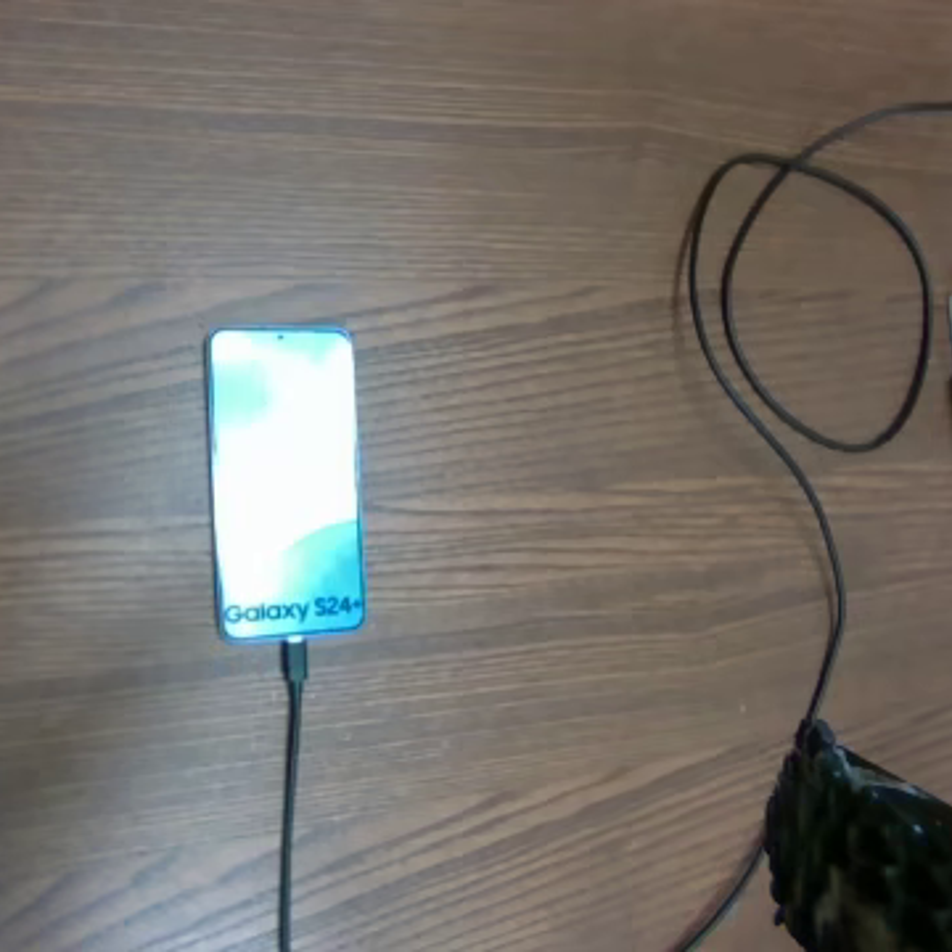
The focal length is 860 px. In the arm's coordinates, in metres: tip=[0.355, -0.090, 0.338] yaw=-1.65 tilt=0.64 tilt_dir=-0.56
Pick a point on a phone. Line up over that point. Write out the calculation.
Phone: pixel (292, 482)
Going straight down, the gripper lands at: (149, 612)
Error right in the picture ≈ 0.069 m
Error up in the picture ≈ 0.066 m
Picture right, in the arm's axes = (cos(yaw), sin(yaw)) = (cos(-1.65), sin(-1.65)) = (-0.079, -0.997)
Picture up, in the arm's axes = (-sin(yaw), cos(yaw)) = (0.997, -0.079)
Move = error right × picture right + error up × picture up = 0.069 × (-0.079, -0.997) + 0.066 × (0.997, -0.079) = (0.060, -0.074) m
Target = tip + move = (0.355, -0.090) + (0.060, -0.074) = (0.415, -0.164) m
Distance to move = √(0.060² + (-0.074)²) = 0.095 m
Lined up before moving (within 0.02 m)? 0.095 ≥ 0.02, so no
